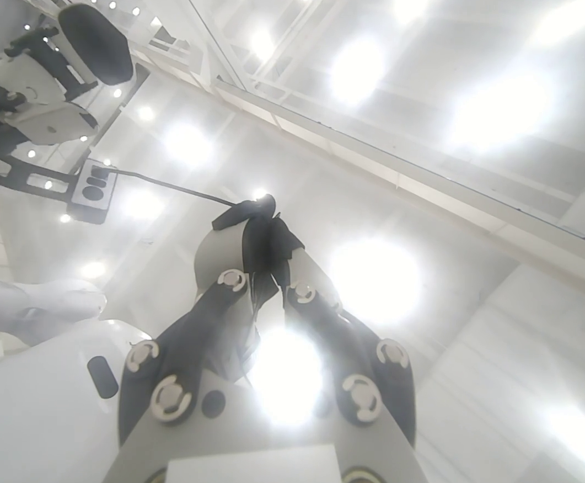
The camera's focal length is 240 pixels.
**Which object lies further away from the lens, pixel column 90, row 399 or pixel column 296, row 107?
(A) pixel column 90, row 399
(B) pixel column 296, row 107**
B

